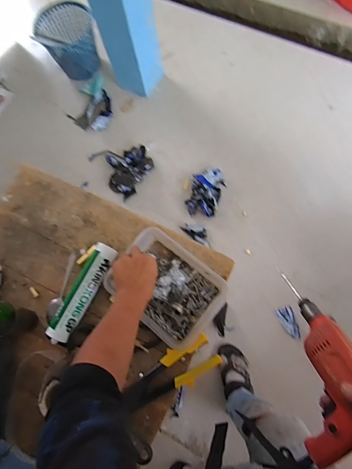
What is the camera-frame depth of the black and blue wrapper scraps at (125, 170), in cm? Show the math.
Edge pixels: (99, 151), (132, 195)
True span across the line of sight ≈ 26.9 cm
Span in pixels = sqrt((132 - 99)^2 + (195 - 151)^2) = 55 px
Focal length ≈ 310 px
Distance = focal length * true span / span in pixels = 310 * 26.9 / 55 = 151.6 cm
